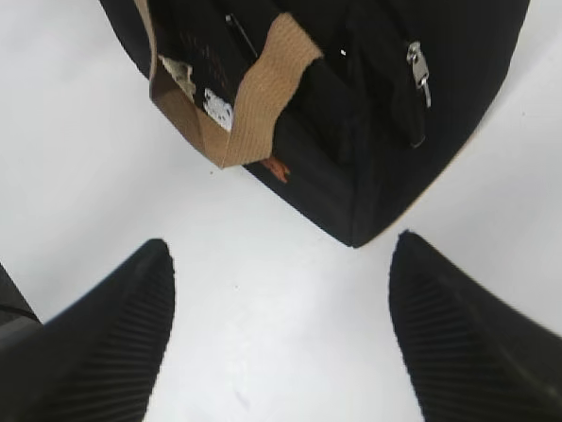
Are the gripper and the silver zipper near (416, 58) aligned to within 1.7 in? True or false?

false

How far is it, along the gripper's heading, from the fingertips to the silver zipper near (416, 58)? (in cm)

12.1 cm forward.

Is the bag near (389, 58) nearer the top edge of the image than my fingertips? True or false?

True.

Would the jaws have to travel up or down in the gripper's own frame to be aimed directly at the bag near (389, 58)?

Move up.

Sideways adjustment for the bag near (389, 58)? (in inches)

Best guess: 2.0 in to the right.

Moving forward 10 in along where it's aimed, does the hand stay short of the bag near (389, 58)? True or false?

false

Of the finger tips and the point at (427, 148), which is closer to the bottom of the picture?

The finger tips are closer to the bottom edge than the point at (427, 148).

